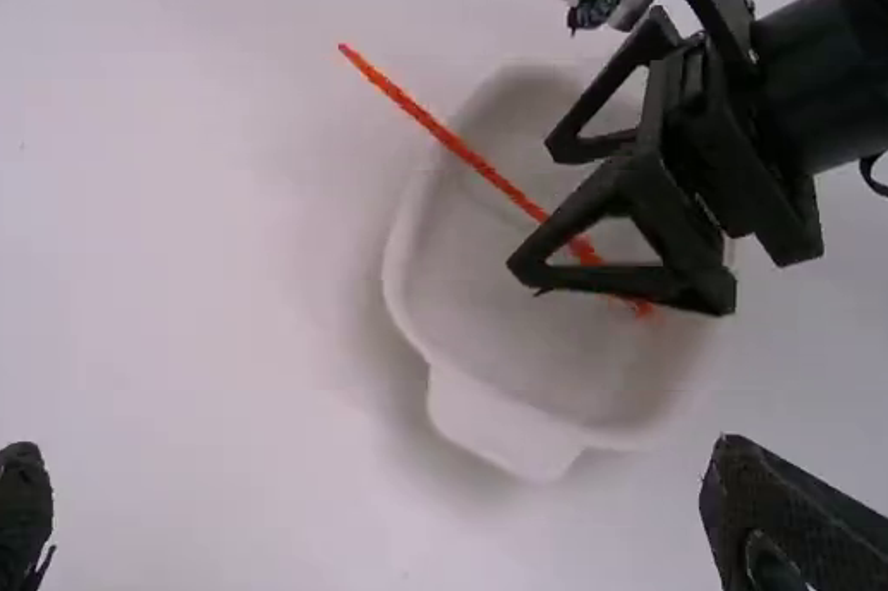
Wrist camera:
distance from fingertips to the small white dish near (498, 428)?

6.6 in

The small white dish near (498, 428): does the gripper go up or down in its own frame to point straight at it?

down

